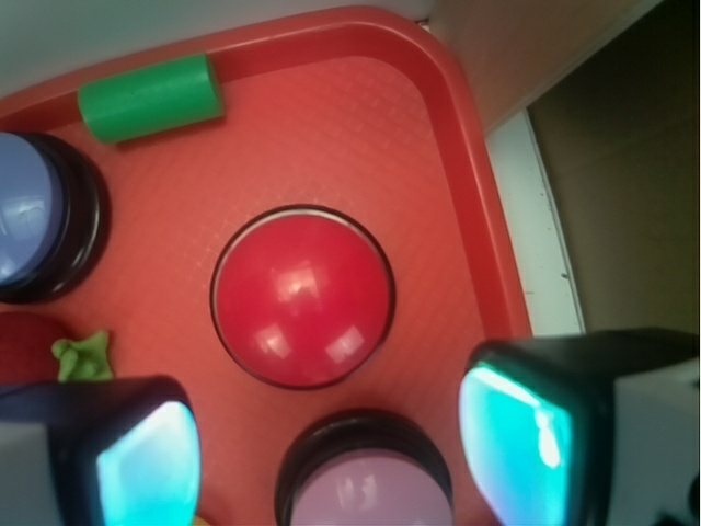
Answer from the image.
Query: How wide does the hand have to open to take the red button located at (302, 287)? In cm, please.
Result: Probably around 7.6 cm.
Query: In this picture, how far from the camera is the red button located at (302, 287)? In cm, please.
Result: 14.2 cm.
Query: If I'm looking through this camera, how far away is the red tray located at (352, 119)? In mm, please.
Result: Estimated at 187 mm.
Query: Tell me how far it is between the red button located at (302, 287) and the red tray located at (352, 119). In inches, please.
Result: That's roughly 3.9 in.
